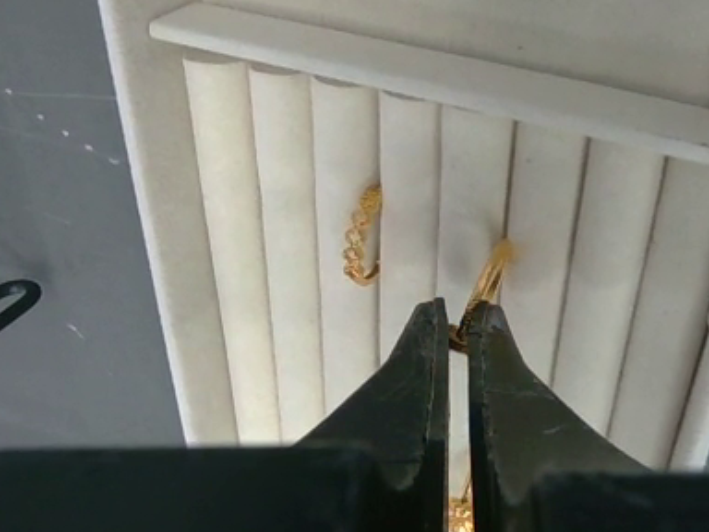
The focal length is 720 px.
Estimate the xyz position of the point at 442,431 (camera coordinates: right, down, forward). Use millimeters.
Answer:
(11, 20, 86)

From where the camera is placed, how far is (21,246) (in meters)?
0.257

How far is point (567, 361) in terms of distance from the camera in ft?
0.519

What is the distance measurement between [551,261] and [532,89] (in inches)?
1.46

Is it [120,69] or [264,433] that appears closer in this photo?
[120,69]

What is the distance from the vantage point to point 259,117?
0.536ft

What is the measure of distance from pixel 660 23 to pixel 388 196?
0.066 meters

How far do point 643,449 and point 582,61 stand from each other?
0.090 meters

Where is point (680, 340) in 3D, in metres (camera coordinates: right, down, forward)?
(0.067, 0.016, 0.142)

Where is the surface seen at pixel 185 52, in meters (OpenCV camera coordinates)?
(-0.037, -0.048, 0.165)

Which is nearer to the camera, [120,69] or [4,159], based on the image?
[120,69]

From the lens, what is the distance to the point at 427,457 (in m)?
0.075

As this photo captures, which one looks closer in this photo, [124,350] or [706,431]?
[706,431]

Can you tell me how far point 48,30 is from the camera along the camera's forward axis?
0.659 feet

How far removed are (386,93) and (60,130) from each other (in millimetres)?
116

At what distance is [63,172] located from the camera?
0.228 metres

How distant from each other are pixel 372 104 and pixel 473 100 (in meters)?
0.026

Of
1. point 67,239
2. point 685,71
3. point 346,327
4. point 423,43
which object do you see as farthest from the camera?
point 67,239

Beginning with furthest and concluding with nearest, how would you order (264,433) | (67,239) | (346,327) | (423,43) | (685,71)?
(67,239) > (264,433) > (346,327) > (423,43) > (685,71)

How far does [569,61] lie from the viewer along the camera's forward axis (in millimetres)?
134

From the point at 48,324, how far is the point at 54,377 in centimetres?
2.8

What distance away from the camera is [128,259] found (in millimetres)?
235

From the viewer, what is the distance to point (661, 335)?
0.144 m
